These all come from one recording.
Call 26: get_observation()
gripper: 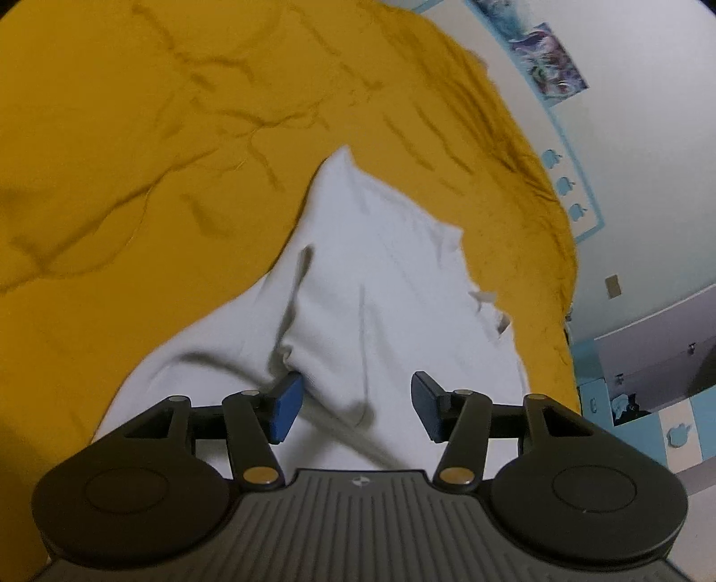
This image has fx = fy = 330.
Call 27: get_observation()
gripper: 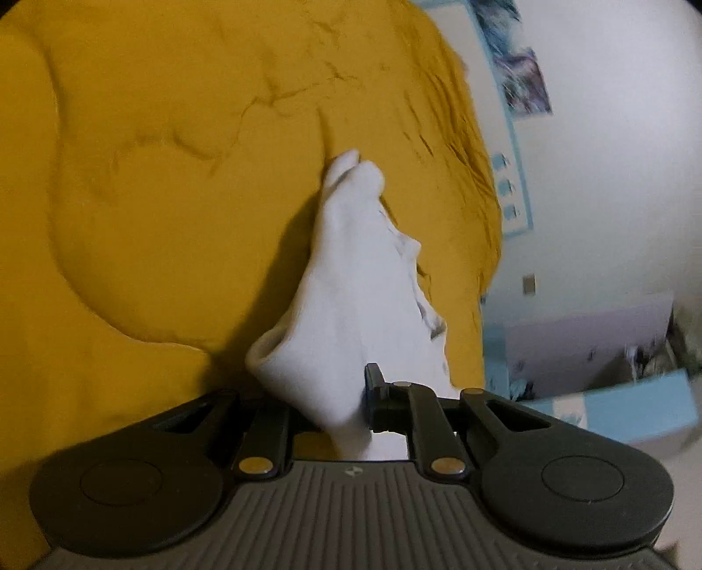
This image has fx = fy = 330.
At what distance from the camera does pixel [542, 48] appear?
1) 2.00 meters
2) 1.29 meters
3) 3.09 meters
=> 2
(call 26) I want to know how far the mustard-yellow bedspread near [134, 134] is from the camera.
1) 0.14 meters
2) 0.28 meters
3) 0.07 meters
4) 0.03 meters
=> 1
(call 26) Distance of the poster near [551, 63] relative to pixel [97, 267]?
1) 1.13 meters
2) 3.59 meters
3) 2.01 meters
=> 3
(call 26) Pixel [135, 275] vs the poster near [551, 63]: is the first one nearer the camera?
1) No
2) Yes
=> 2
